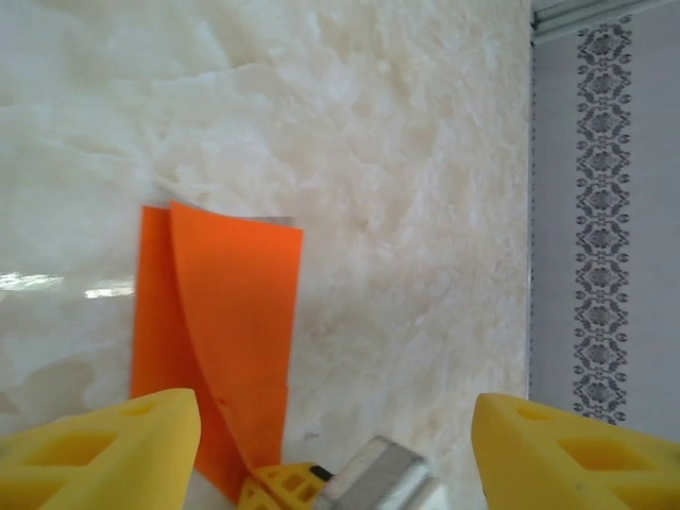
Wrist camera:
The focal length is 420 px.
**How far in front of the end effector tip, along its axis, is the orange sheet located at (218, 275)? Answer in a sentence.**
Looking down the gripper's axis, the fingertips are behind the orange sheet located at (218, 275) by 5 in.

**left or right to line up w/ the orange sheet located at (218, 275)? Answer in a sentence.**
To grasp the orange sheet located at (218, 275), the jaws have to slide left.

